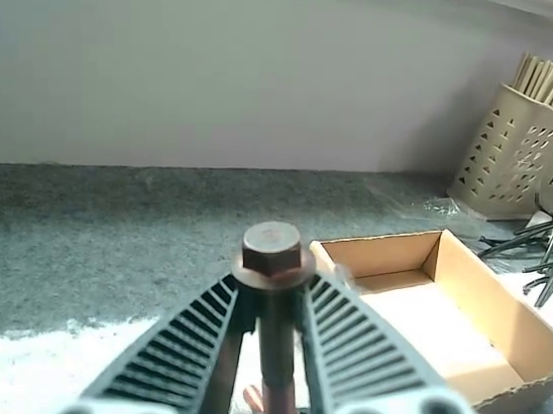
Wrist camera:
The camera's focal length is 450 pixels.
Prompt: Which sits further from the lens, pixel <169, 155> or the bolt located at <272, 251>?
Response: pixel <169, 155>

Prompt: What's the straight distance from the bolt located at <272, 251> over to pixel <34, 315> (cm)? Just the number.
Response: 24.5

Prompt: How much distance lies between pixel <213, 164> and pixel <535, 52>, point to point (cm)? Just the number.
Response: 43.7

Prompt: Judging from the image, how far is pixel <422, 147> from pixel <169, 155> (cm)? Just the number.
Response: 34.4

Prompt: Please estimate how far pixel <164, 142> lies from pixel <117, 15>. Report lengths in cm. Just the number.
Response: 13.0

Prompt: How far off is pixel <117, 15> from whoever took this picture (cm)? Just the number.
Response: 38.7

